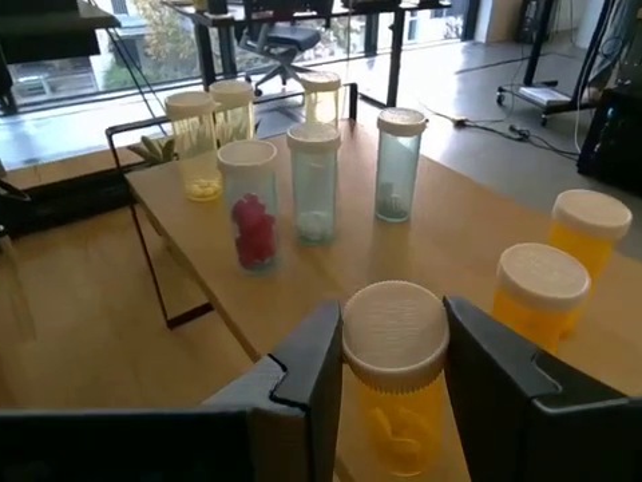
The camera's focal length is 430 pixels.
Question: From the camera's point of view, is the light-wood shelf at pixel 478,275 or the point at 30,407 farther away?
Options: the light-wood shelf at pixel 478,275 | the point at 30,407
Answer: the point at 30,407

Question: Which one is more in the foreground, the point at 439,135 or the point at 301,252?
Options: the point at 439,135 | the point at 301,252
Answer: the point at 301,252

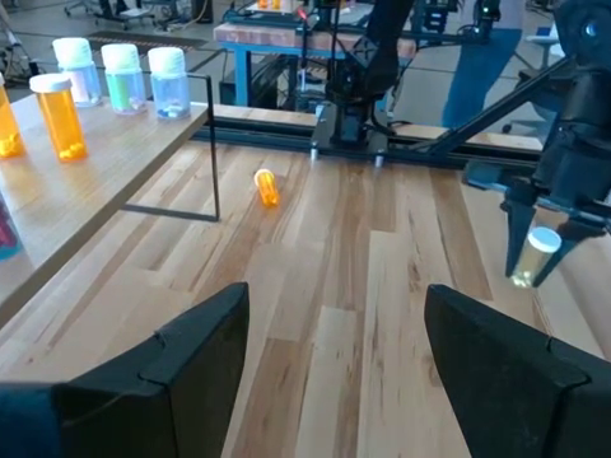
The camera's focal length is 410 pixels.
Question: From the camera's point of view, is the white-capped bottle at pixel 532,258 or the point at 177,164 farther away?
Options: the point at 177,164 | the white-capped bottle at pixel 532,258
Answer: the point at 177,164

Question: Which one is more in the foreground, the point at 175,346 or the point at 152,244?
Options: the point at 175,346 | the point at 152,244
Answer: the point at 175,346

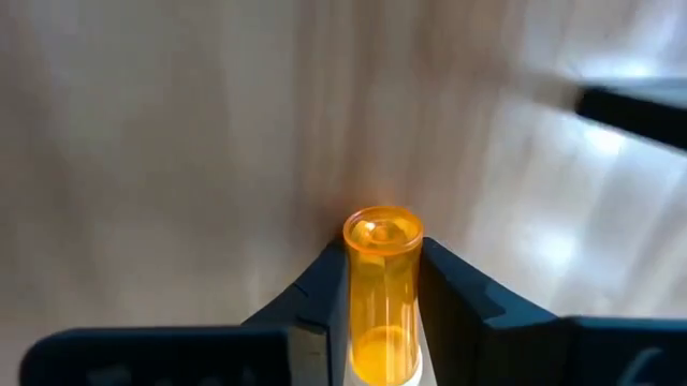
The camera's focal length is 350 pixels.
Question: From the camera's point of view, is the point at 373,175 or the point at 165,75 farther away?
Options: the point at 165,75 | the point at 373,175
Answer: the point at 373,175

Question: Which one is more in the foreground, the point at 335,68 or the point at 225,301?
Options: the point at 335,68 | the point at 225,301
Answer: the point at 335,68

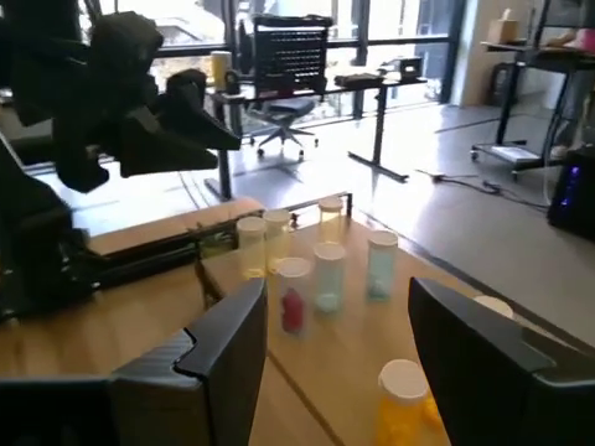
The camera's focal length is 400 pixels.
Question: From the camera's point of view, is the bottles at pixel 330,279 or the point at 532,314 farther away?
Options: the bottles at pixel 330,279 | the point at 532,314
Answer: the point at 532,314

Question: Which one is more in the foreground, the point at 408,347 or the point at 171,285?
Options: the point at 408,347 | the point at 171,285
Answer: the point at 408,347

